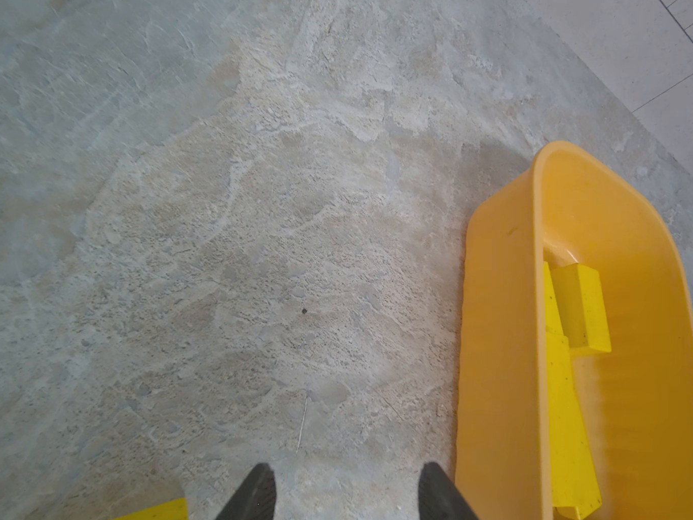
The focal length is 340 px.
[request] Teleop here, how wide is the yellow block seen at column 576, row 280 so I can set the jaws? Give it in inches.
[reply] ~1.3in.
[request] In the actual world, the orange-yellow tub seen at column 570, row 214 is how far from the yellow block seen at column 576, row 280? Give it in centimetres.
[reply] ~4.9cm.
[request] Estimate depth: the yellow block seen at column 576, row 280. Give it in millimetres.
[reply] ~243mm.
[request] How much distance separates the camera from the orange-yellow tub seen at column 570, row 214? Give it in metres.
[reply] ~0.258m.
